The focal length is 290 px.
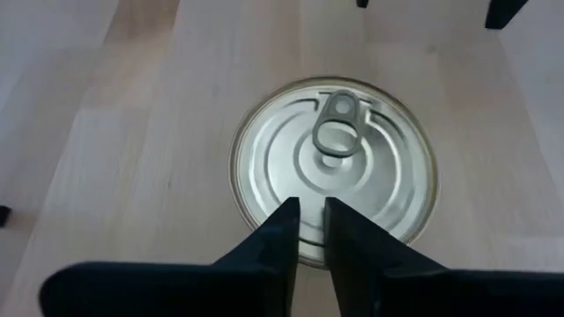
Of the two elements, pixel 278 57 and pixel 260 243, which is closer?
pixel 260 243

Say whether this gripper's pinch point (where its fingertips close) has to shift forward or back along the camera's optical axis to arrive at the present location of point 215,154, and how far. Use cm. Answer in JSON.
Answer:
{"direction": "forward", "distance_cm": 5.8}

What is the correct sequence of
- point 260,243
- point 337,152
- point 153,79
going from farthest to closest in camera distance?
point 153,79, point 337,152, point 260,243

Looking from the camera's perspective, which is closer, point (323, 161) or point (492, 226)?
point (323, 161)

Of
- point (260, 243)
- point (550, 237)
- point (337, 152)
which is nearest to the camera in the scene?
point (260, 243)

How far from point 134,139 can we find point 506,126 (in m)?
0.226

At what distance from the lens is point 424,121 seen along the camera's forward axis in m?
0.174

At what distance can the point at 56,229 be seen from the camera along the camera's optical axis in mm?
151

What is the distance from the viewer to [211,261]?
14.5 cm

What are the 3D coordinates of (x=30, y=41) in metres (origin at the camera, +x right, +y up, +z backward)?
(-0.180, 0.085, -0.201)

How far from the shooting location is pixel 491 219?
151 mm

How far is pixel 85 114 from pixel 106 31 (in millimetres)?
70

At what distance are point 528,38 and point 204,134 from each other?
23.2 centimetres

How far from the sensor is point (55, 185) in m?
0.160

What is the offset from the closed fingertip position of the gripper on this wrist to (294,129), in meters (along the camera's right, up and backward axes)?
(-0.006, 0.032, -0.014)

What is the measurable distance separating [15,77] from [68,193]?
9.9cm

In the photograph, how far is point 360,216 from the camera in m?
0.087

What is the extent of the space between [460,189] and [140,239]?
0.176 m

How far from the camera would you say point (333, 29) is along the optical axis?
0.665 feet

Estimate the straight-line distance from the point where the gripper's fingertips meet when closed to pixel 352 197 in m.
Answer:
0.019

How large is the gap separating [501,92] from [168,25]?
23.2cm

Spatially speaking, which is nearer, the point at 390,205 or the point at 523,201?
the point at 390,205

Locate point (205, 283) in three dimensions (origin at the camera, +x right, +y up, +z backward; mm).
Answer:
(-10, -15, -35)

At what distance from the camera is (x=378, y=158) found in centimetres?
12.0

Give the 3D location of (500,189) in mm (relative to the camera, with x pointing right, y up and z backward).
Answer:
(121, -16, -158)

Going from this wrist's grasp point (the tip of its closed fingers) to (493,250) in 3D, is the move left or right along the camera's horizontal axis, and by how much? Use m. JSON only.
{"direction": "right", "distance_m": 0.097}

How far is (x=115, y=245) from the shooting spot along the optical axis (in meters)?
0.148
